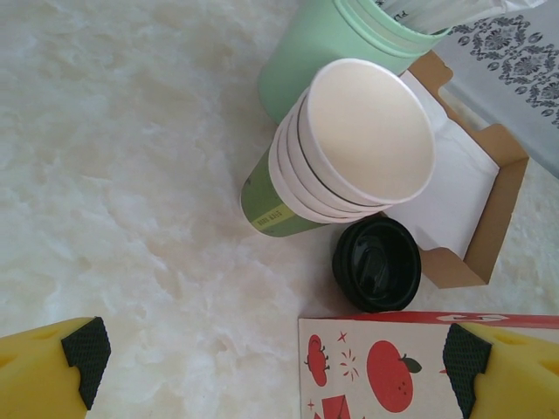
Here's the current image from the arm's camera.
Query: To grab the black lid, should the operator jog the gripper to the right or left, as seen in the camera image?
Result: Right.
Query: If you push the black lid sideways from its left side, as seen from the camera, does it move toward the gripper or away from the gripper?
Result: Away from the gripper.
